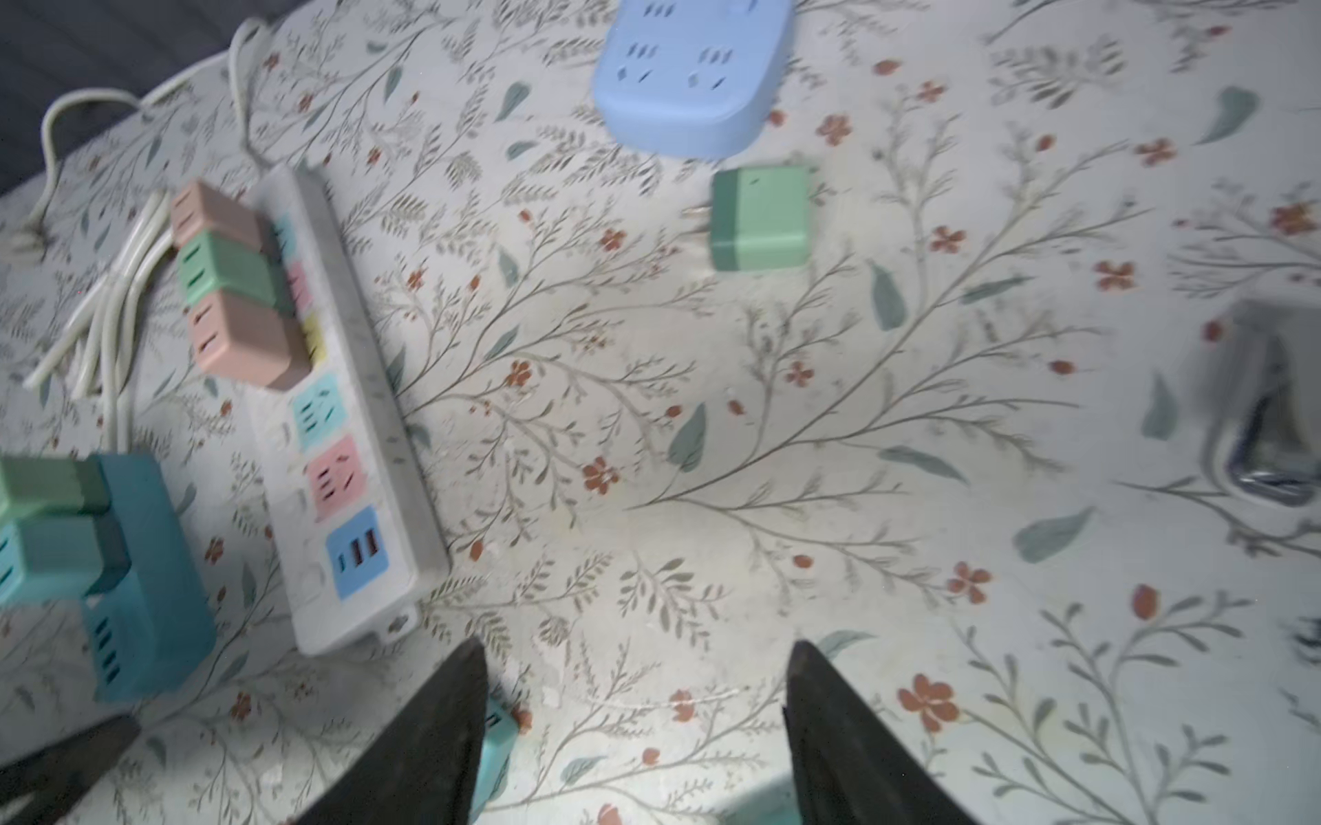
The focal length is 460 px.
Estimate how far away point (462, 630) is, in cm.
24.5
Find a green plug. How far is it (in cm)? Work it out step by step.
Pixel: (761, 217)
Opposite edges: (709, 220), (812, 216)
Apparent size = √((812 − 709)² + (220 − 216)²) = 103 px
Physical size ≈ 4.6 cm
Depth = focal length × physical size / apparent size = 460 × 4.6 / 103 = 20.5 cm
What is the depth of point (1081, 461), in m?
0.181
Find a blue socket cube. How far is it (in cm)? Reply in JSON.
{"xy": [693, 74], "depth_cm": 23.7}
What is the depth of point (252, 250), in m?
0.283
